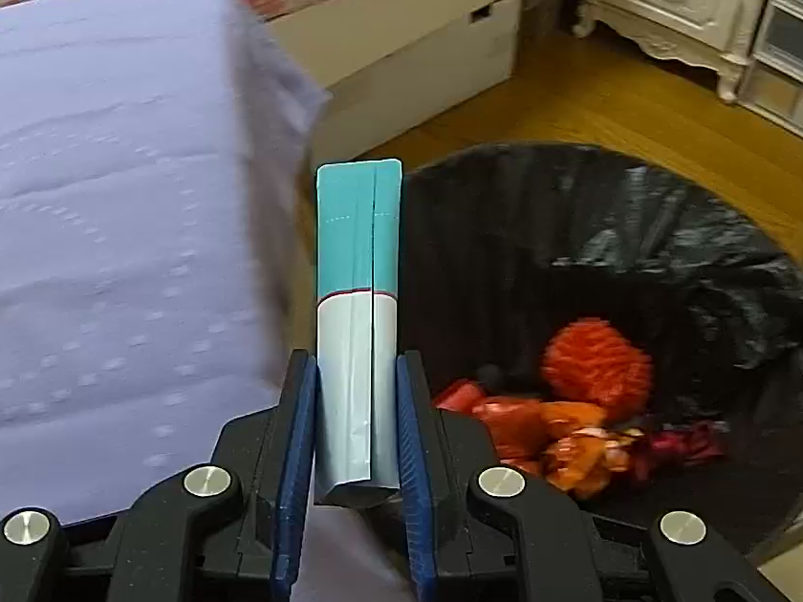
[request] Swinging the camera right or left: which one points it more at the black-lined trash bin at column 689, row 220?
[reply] Right
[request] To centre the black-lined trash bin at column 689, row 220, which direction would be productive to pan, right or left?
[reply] Right
